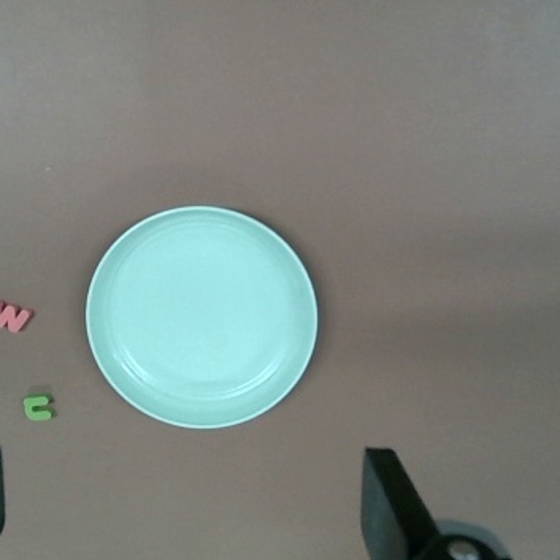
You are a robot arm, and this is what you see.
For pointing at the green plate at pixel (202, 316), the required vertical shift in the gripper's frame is down.
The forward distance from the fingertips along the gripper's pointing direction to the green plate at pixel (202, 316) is 0.38 meters.
